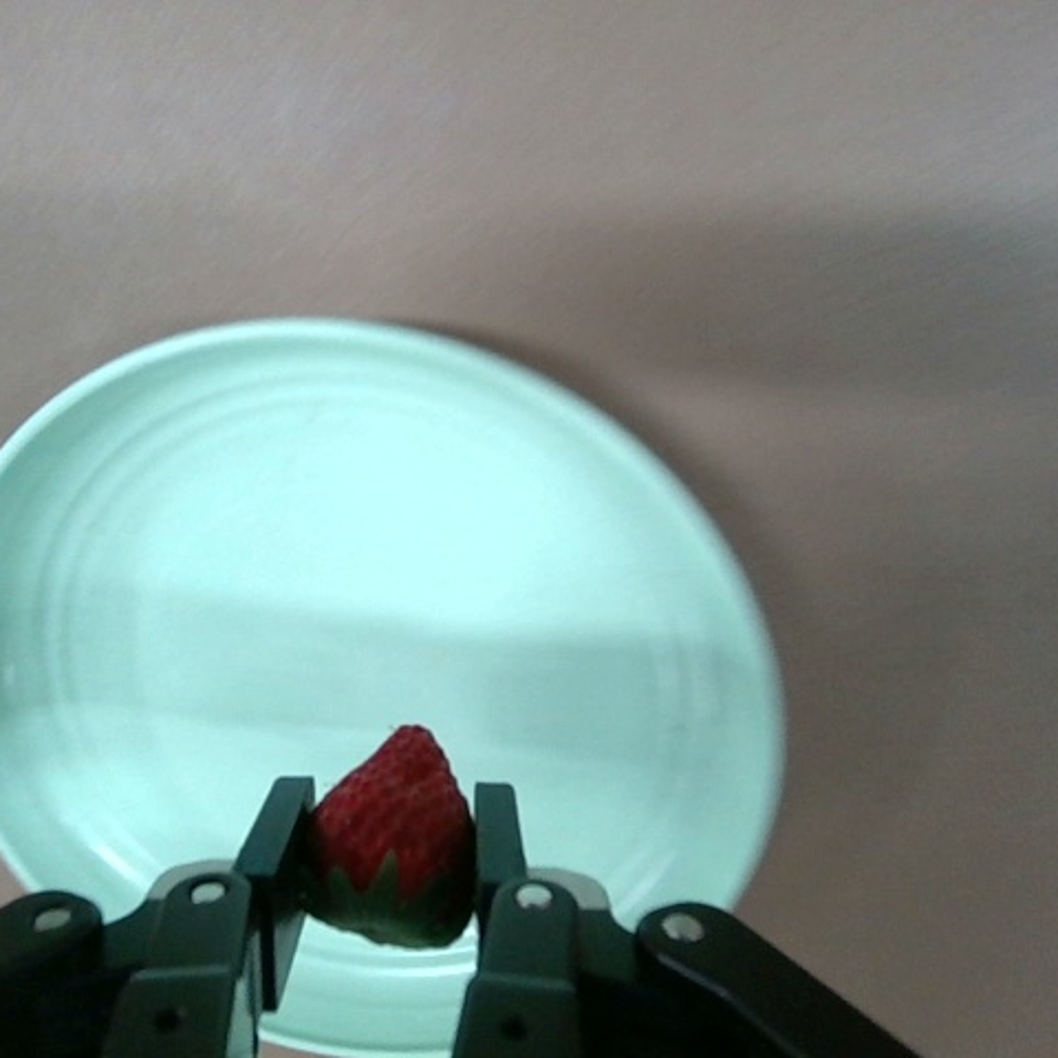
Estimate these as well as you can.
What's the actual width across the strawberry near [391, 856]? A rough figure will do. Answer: About 3 cm, judging by the image.
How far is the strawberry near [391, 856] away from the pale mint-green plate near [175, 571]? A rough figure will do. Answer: Around 11 cm.
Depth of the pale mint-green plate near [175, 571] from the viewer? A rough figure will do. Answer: 21 cm or so.
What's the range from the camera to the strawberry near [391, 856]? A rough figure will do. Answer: Close to 13 cm.
